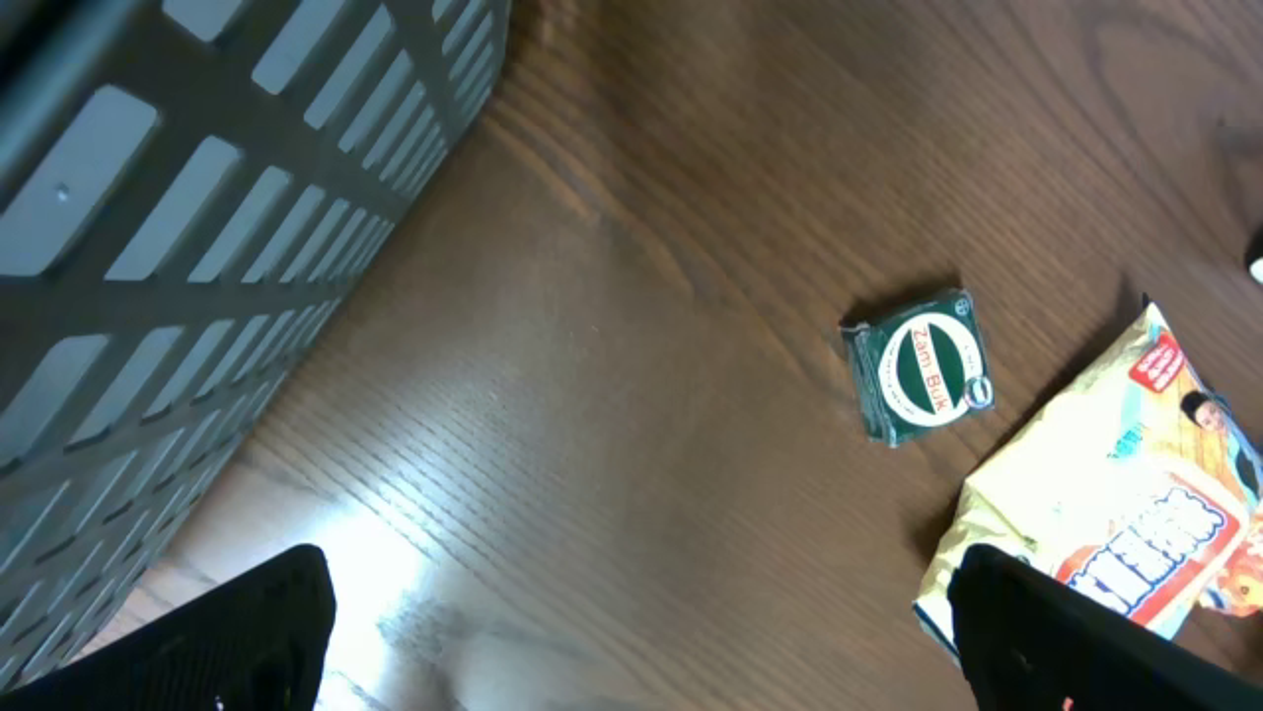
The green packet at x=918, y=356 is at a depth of 31.5 centimetres.
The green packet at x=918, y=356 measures 6.4 centimetres across.
